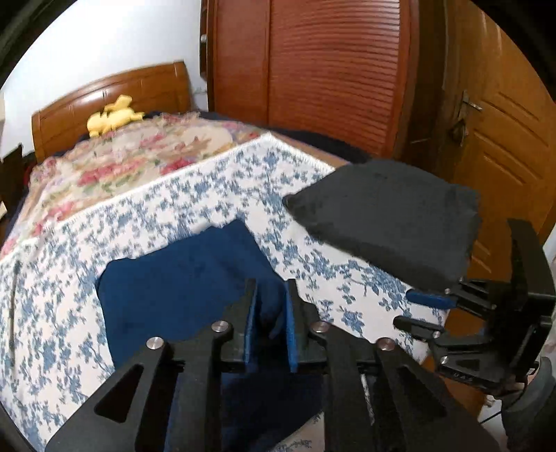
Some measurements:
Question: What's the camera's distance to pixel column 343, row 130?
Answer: It's about 70.1 centimeters away.

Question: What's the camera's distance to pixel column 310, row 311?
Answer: It's about 9.1 centimeters away.

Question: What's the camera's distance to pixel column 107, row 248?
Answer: It's about 36.6 centimeters away.

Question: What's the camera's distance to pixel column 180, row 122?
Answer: It's about 115.2 centimeters away.

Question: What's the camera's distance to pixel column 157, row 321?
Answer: It's about 22.2 centimeters away.

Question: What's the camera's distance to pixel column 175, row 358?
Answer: It's about 6.1 centimeters away.

